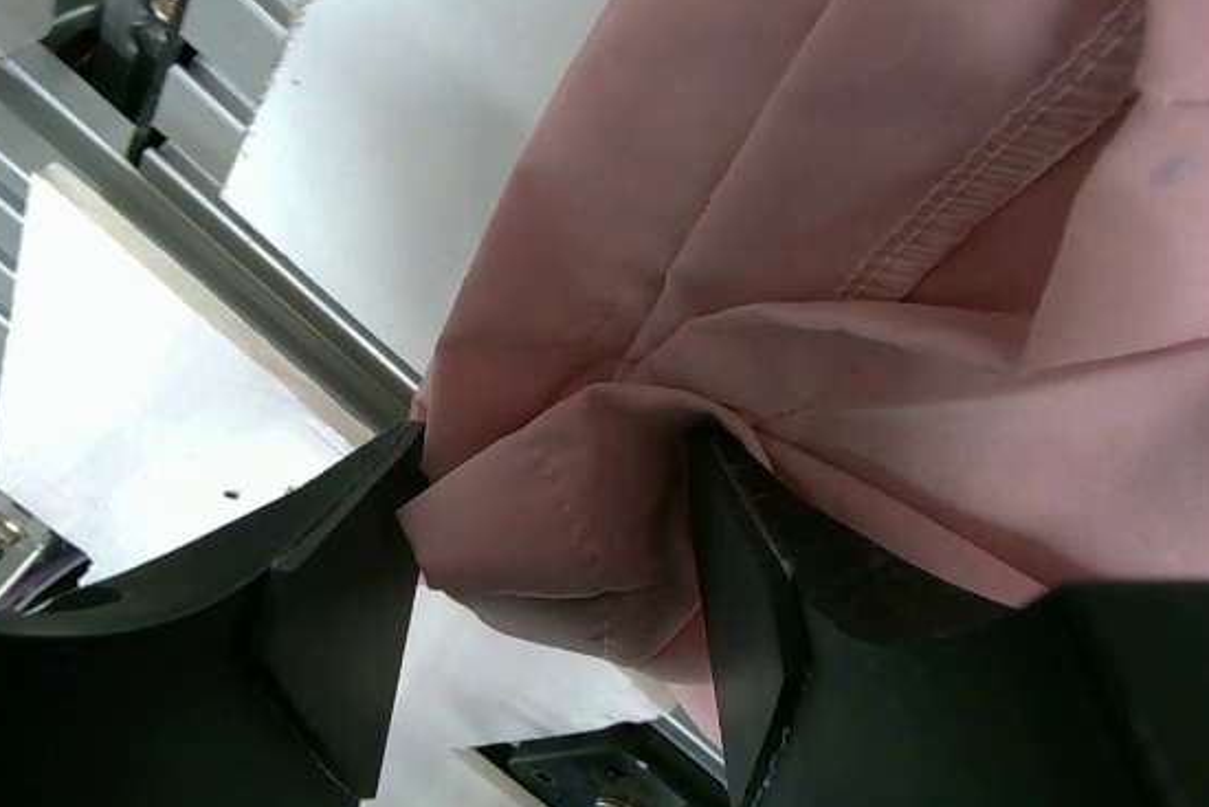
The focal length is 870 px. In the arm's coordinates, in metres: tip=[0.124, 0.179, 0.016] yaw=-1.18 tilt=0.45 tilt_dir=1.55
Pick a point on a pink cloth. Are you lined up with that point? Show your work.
Pink cloth: pixel (908, 179)
Going straight down, the gripper lands at: (556, 444)
Offset right in the image: about 0.045 m
Offset up in the image: about 0.057 m
Image right, in the arm's axes = (cos(yaw), sin(yaw)) = (cos(-1.18), sin(-1.18)) = (0.381, -0.925)
Image up, in the arm's axes = (-sin(yaw), cos(yaw)) = (0.925, 0.381)
Move = offset right * image right + offset up * image up = 0.045 * (0.381, -0.925) + 0.057 * (0.925, 0.381) = (0.070, -0.020) m
Goal = tip + move = (0.124, 0.179) + (0.070, -0.020) = (0.194, 0.159) m
Length of the move = sqrt(0.070^2 + (-0.020)^2) = 0.073 m
Lined up (within 0.02 m)? 0.073 >= 0.02, so no
